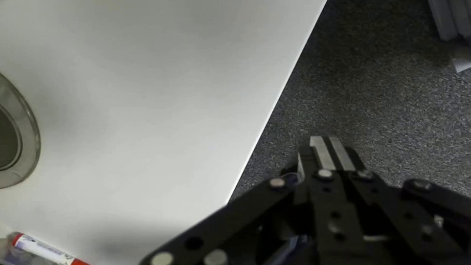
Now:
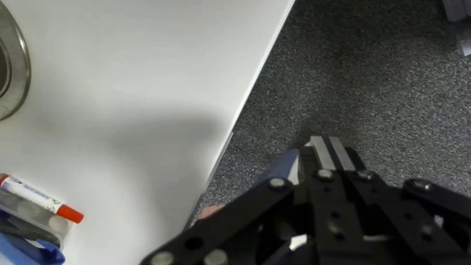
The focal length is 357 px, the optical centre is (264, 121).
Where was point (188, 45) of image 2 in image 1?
[190, 118]
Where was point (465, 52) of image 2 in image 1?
[457, 69]
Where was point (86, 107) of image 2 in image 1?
[94, 172]
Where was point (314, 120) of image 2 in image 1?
[312, 135]
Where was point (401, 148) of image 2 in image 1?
[397, 160]
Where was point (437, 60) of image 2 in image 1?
[430, 75]
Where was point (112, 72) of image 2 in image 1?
[119, 142]
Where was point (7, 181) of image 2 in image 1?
[21, 240]
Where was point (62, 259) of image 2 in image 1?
out of view
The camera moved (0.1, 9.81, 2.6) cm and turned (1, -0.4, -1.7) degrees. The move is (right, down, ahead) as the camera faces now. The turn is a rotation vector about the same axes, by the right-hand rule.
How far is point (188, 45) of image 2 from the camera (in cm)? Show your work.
In image 1: (190, 118)
Lens distortion: small
Without the rotation = (190, 118) rotated by (-1, 0.4, 1.7) degrees = (193, 122)
Shift in y = 122 - 45 = 77 px
Pixels from centre = 122 - 121 = 1 px
Depth = (focal length * move down - pixels from centre * move ahead) / shift = (357 * 9.81 - 1 * 2.6) / 77 = (3502.17 - 2.6) / 77 = 3499.57 / 77 = 45.4 cm
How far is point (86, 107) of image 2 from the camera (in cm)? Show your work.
In image 1: (94, 172)
Lens distortion: small
Without the rotation = (94, 172) rotated by (-1, 0.4, 1.7) degrees = (95, 173)
Shift in y = 173 - 107 = 66 px
Pixels from centre = 173 - 121 = 52 px
Depth = (focal length * move down - pixels from centre * move ahead) / shift = (357 * 9.81 - 52 * 2.6) / 66 = (3502.17 - 135.2) / 66 = 3366.97 / 66 = 51.0 cm
